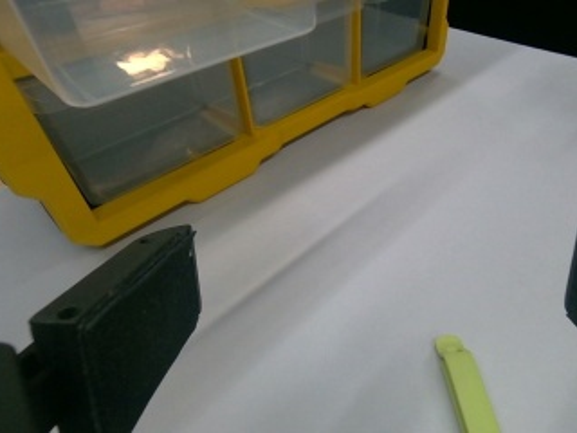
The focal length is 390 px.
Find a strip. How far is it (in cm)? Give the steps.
Position in the image: (466, 383)
Endpoints: (448, 391), (482, 379)
Size in pixels = √((482 − 448)² + (391 − 379)²) = 36 px
Real size ≈ 1.6 cm
Distance from the camera = focal length × real size ÷ size in pixels = 390 × 1.6 ÷ 36 = 17.3 cm
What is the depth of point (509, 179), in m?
0.296
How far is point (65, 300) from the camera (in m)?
0.061
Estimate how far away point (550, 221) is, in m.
0.261
